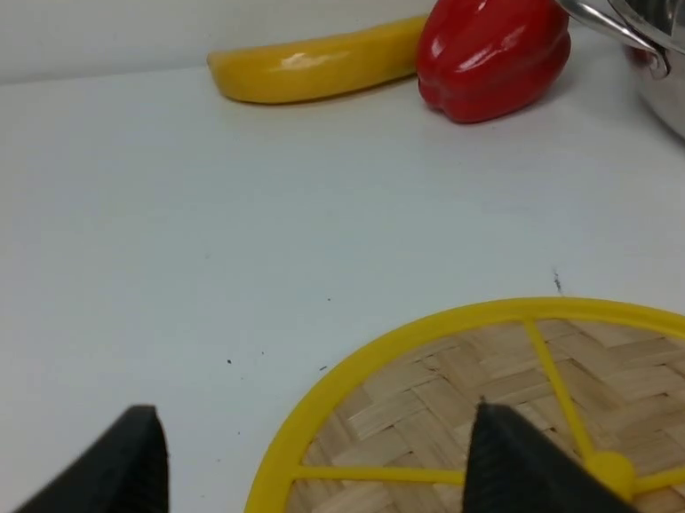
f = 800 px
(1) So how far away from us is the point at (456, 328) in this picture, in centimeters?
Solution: 31.6 centimeters
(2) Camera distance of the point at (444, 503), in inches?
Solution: 9.7 inches
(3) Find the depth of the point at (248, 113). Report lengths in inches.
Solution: 18.9 inches
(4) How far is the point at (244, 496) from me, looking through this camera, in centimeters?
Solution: 26.8 centimeters
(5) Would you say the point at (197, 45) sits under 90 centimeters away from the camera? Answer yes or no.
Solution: Yes
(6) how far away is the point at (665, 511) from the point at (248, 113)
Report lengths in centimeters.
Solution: 32.7 centimeters
